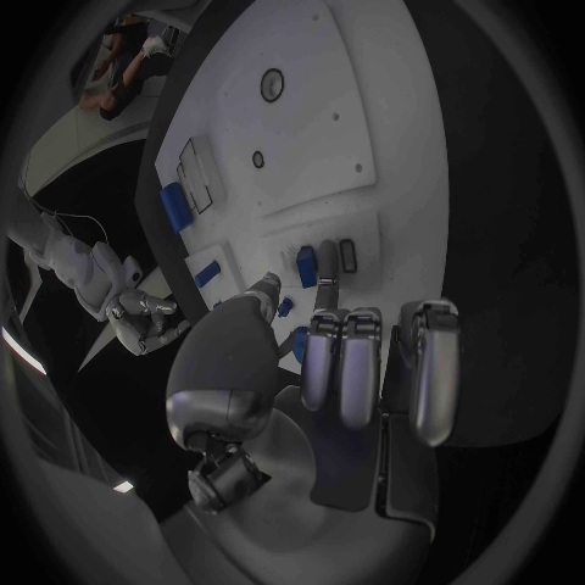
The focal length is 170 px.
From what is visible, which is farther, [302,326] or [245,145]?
[302,326]

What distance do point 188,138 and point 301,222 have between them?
0.583 feet

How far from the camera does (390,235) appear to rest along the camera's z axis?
0.352 ft

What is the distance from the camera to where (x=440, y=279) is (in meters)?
0.099

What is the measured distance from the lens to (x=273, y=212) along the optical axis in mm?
149

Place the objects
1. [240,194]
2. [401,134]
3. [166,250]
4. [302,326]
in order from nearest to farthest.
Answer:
[401,134] → [240,194] → [302,326] → [166,250]

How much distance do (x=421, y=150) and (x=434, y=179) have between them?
1.7cm

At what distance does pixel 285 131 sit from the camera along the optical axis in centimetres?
9.8

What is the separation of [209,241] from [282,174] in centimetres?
16.2

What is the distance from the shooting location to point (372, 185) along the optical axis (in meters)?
0.097

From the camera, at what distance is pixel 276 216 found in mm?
149

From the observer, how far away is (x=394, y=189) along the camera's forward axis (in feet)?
0.299

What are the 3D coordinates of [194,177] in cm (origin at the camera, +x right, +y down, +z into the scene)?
(-11.8, -10.8, 15.4)

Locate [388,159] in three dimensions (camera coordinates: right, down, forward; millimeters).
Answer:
(59, -69, 84)

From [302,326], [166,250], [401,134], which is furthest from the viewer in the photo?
[166,250]

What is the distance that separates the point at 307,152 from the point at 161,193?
0.221m

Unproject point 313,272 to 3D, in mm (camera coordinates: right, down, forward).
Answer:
(14, -13, 132)

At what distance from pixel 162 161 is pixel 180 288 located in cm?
30.5

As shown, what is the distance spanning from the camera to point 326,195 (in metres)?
0.110

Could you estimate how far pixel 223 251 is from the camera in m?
0.200

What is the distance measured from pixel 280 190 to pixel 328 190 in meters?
0.040

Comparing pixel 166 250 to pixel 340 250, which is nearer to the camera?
pixel 340 250

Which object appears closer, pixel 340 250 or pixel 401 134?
pixel 401 134
